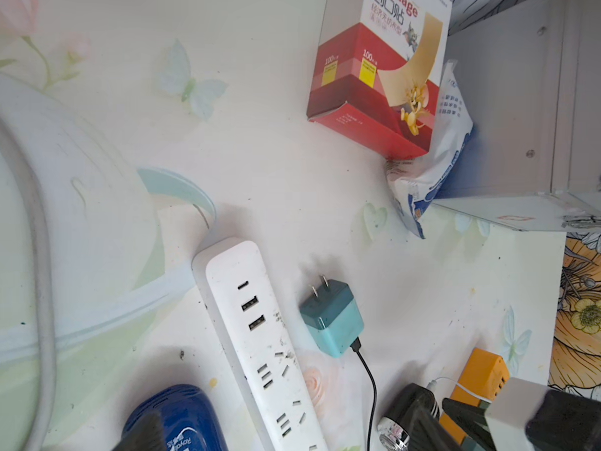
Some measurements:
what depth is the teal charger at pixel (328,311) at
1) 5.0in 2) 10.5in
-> 2
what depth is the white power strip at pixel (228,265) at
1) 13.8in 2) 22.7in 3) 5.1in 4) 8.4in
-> 4
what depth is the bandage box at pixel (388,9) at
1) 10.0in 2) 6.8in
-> 1
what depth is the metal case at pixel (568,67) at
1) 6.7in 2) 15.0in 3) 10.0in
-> 3
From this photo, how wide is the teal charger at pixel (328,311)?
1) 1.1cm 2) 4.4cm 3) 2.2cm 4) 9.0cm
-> 2
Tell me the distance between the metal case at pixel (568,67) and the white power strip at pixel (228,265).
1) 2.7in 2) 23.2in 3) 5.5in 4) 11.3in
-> 4
